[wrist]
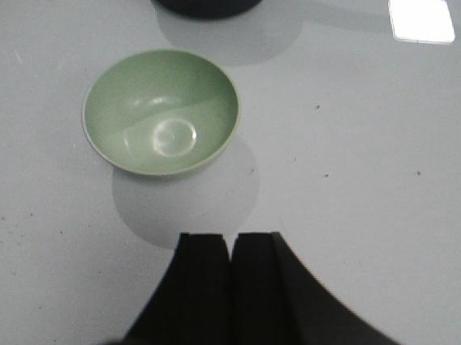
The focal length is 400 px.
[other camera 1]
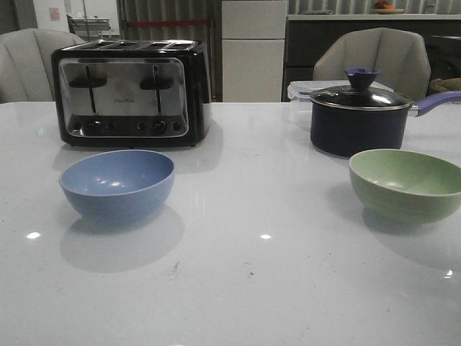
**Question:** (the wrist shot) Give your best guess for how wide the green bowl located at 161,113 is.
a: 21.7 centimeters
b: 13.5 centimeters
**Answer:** b

